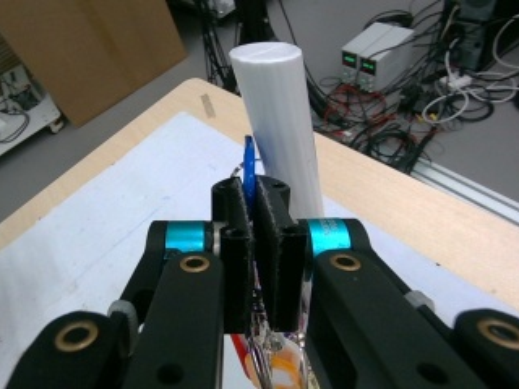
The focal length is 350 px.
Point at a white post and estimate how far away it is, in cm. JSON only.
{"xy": [276, 114], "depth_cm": 10.2}
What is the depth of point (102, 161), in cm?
55.3
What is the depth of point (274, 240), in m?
0.08
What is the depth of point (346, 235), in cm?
8.4
